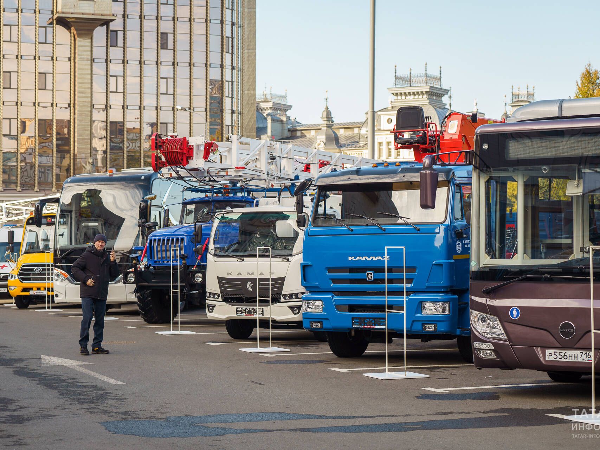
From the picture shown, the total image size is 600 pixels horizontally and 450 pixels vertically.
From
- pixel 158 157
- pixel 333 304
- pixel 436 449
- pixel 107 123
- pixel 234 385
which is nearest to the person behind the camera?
pixel 436 449

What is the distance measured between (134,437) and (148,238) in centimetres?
1302

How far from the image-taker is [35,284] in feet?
94.8

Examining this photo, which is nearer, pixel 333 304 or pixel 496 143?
pixel 496 143

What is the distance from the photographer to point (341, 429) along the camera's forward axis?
822 centimetres

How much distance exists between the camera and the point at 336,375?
39.8ft

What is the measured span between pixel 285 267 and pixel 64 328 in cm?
658

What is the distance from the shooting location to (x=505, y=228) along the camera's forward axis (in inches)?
388

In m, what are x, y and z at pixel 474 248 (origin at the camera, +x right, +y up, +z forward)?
(1.88, -0.25, 10.06)

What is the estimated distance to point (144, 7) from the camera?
74.6m

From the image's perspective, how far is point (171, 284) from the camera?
1784cm

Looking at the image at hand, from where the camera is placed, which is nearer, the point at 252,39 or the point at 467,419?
the point at 467,419

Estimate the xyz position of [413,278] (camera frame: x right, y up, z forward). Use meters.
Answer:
(1.52, -0.71, 12.54)

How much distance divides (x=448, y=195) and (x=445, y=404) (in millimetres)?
3885

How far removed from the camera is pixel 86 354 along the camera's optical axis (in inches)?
565

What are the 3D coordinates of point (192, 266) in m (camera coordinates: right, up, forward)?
(-2.26, -0.87, 19.55)

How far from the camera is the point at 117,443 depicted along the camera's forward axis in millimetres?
7601

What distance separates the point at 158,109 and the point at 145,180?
52.8m

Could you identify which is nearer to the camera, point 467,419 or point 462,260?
point 467,419

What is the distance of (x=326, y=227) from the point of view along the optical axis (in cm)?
1327

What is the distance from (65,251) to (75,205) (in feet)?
4.11

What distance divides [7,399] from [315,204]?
5.40m

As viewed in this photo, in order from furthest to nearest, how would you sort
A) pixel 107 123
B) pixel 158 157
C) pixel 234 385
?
pixel 107 123, pixel 158 157, pixel 234 385
